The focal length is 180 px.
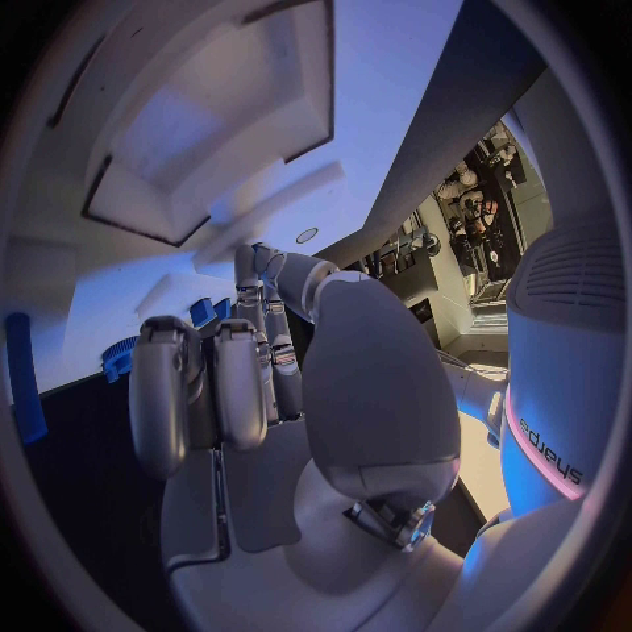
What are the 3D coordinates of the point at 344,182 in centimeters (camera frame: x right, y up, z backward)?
(2.2, 7.0, -10.3)

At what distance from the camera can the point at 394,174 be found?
0.142m

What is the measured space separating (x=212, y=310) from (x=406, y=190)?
0.864 feet

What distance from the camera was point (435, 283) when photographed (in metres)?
1.278

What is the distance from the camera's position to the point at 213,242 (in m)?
0.100

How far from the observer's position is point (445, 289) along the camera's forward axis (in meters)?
2.556

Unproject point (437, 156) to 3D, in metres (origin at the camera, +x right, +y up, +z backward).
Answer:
(0.135, 0.136, -0.130)

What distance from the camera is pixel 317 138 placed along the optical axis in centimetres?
4.7

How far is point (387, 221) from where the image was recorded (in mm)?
312

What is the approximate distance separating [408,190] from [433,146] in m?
0.088

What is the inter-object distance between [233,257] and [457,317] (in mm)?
3669

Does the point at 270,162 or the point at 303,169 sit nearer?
the point at 270,162

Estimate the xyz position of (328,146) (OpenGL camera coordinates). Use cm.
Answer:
(0.9, 7.0, -7.5)

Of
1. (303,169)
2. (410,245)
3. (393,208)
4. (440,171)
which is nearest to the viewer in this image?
(303,169)

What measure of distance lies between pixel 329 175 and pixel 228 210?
0.199ft

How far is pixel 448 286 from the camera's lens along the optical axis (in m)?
2.537

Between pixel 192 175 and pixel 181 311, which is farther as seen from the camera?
pixel 181 311

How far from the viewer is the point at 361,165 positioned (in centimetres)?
10.2

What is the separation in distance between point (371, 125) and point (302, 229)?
84mm

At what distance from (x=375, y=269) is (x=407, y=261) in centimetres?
84.9

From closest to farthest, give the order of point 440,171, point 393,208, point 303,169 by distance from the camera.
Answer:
1. point 303,169
2. point 440,171
3. point 393,208

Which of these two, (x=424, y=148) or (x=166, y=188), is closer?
(x=166, y=188)

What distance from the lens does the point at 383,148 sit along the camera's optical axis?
92 mm
